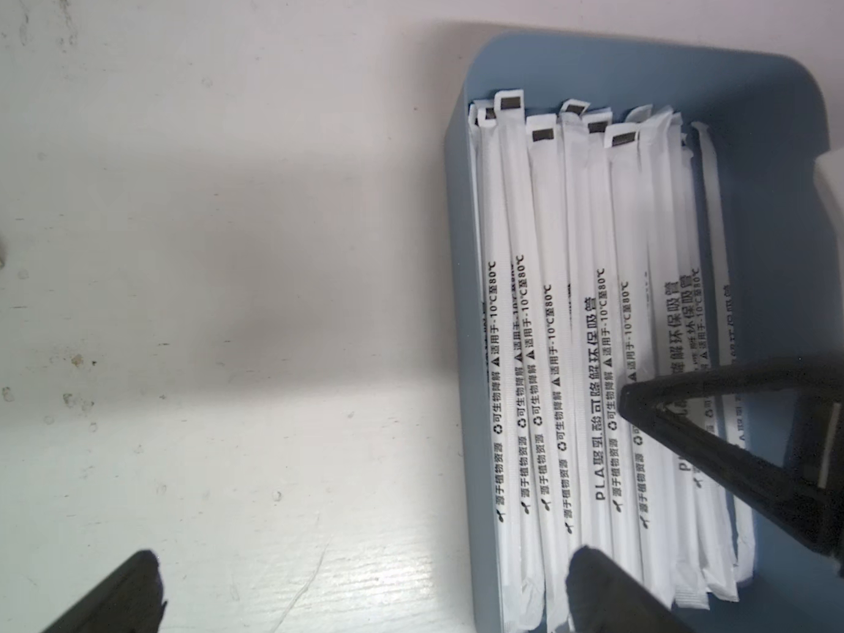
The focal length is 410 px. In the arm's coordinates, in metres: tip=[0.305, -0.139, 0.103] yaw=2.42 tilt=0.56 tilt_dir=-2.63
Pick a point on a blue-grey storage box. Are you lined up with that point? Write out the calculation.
Blue-grey storage box: at (792, 630)
Going straight down, the gripper lands at: (334, 469)
Offset right in the image ≈ 0.226 m
Offset up in the image ≈ -0.082 m
Image right, in the arm's axes = (cos(yaw), sin(yaw)) = (cos(2.42), sin(2.42)) = (-0.751, 0.661)
Image up, in the arm's axes = (-sin(yaw), cos(yaw)) = (-0.661, -0.751)
Move = offset right × image right + offset up × image up = 0.226 × (-0.751, 0.661) + (-0.082) × (-0.661, -0.751) = (-0.116, 0.211) m
Target = tip + move = (0.305, -0.139) + (-0.116, 0.211) = (0.189, 0.072) m
Distance to move = √((-0.116)² + 0.211²) = 0.241 m
Lined up (within 0.02 m)? 0.241 ≥ 0.02, so no
